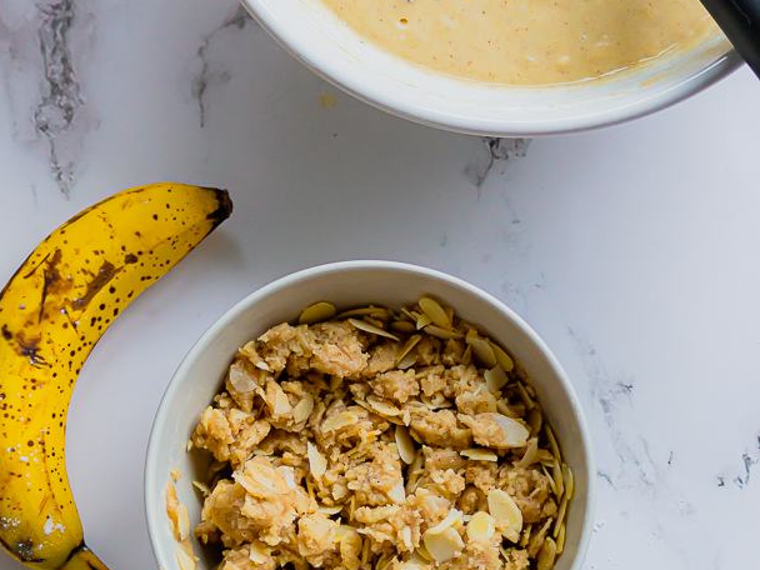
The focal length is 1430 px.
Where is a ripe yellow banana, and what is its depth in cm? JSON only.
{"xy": [49, 376], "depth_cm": 48.4}
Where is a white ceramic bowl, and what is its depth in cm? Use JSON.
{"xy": [210, 384], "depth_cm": 47.0}
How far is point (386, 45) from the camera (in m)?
0.472
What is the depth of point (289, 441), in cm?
47.2
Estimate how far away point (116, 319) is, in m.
0.505
